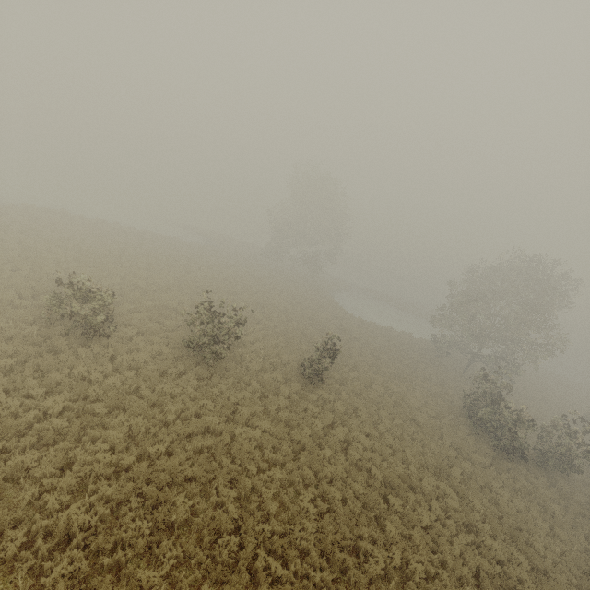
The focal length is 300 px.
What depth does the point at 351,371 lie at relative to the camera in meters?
22.4

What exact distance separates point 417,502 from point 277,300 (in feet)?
77.1

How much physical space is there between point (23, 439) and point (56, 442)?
0.86 metres

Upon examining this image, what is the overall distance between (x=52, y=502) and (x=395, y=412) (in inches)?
676

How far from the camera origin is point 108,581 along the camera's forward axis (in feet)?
21.2

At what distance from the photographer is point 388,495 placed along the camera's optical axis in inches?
477

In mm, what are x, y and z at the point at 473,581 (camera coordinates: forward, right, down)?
(9914, 5995, 9620)

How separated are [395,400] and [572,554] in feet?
33.4

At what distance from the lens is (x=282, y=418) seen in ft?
46.8

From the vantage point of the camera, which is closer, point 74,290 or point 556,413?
point 74,290

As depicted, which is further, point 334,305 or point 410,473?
point 334,305

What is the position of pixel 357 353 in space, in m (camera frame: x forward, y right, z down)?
(26.05, 5.49, 5.17)

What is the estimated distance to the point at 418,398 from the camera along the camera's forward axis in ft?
72.7

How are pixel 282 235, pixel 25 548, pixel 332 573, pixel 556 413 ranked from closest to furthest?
pixel 25 548
pixel 332 573
pixel 556 413
pixel 282 235

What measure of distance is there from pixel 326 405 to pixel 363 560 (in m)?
7.41

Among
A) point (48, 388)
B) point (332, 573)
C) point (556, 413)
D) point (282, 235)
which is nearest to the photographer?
point (332, 573)

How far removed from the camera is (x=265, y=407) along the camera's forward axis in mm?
14984

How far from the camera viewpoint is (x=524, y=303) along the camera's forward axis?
90.1ft

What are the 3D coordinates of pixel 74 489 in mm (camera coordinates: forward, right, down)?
(8109, -6069, 5360)

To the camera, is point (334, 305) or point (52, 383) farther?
point (334, 305)
